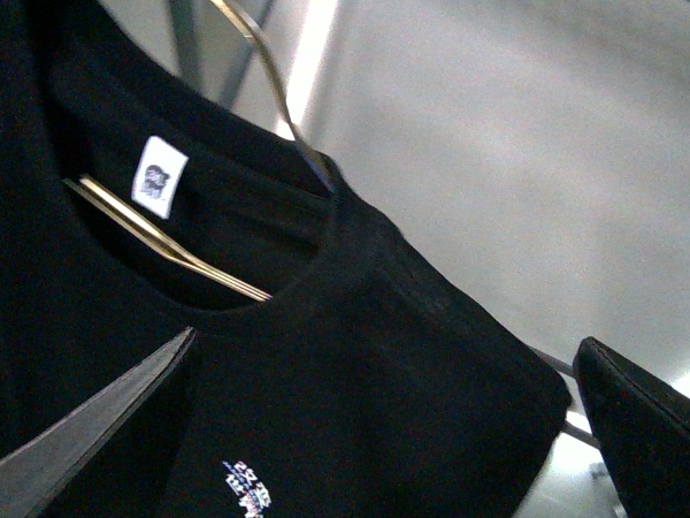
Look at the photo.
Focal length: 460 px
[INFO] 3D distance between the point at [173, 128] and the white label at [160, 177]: 0.020 m.
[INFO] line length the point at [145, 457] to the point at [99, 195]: 0.148 m.
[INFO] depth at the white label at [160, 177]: 0.184 m.
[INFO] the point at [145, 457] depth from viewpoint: 0.077 m.
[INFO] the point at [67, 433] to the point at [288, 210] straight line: 0.118 m.
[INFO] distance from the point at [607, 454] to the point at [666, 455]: 0.015 m.
